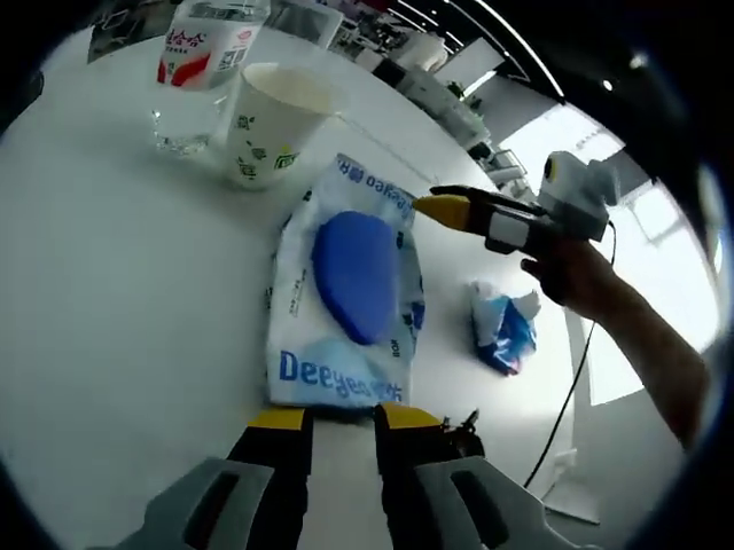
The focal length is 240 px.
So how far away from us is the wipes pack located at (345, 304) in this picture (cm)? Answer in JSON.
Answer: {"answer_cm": 15.3}
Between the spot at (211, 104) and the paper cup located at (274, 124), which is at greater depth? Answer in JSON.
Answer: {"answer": "spot at (211, 104)"}
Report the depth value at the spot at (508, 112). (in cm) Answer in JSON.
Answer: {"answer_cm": 248.0}
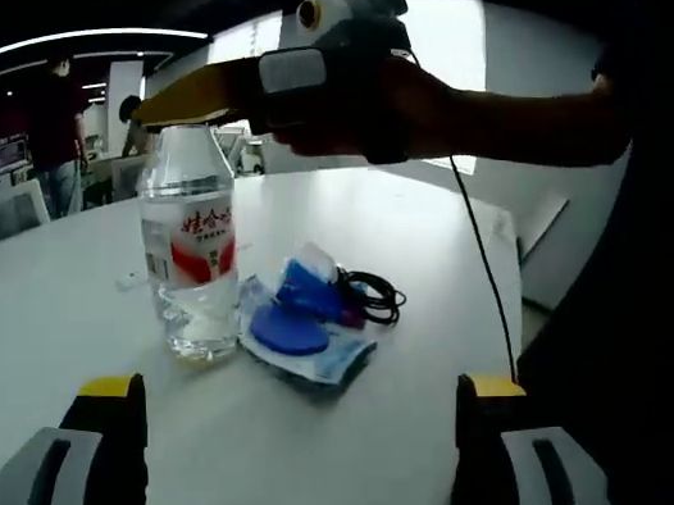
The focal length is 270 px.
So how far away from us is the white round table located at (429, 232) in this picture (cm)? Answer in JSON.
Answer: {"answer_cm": 71.4}
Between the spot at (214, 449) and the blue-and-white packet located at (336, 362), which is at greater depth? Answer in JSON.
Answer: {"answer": "blue-and-white packet located at (336, 362)"}
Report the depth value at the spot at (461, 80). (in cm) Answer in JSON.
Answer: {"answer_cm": 186.8}
